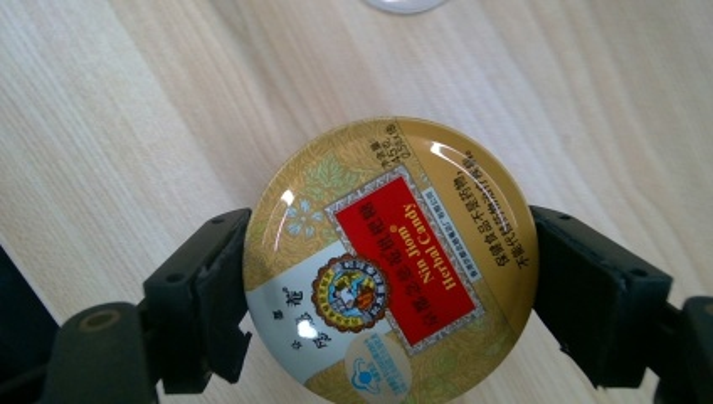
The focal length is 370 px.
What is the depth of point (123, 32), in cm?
14.1
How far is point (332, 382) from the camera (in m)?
0.08
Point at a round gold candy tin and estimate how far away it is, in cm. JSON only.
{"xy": [392, 239], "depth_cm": 8.0}
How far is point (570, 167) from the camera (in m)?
0.17
